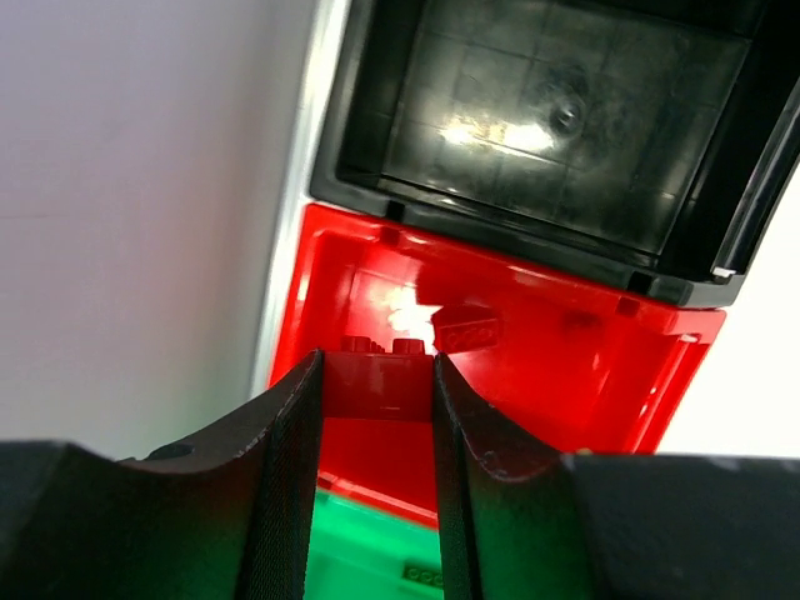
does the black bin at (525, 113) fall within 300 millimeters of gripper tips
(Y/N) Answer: Y
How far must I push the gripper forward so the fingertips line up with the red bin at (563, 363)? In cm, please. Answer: 6.0
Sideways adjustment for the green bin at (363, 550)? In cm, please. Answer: 1.7 to the left
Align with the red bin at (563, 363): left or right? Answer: right
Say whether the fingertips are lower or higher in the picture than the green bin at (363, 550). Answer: higher
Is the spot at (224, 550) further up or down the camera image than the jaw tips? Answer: down
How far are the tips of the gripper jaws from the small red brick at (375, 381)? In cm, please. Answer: 1.3
